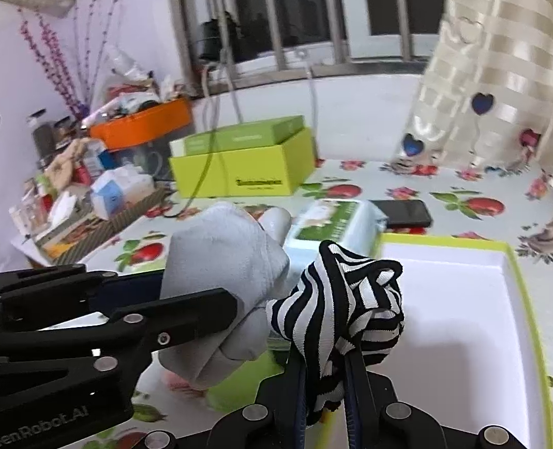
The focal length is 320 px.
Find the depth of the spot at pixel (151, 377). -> Roughly 0.269 m
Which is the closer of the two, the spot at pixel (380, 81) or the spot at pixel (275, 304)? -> The spot at pixel (275, 304)
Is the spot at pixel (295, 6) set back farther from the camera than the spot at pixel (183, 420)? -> Yes
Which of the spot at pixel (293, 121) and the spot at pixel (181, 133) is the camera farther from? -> The spot at pixel (181, 133)
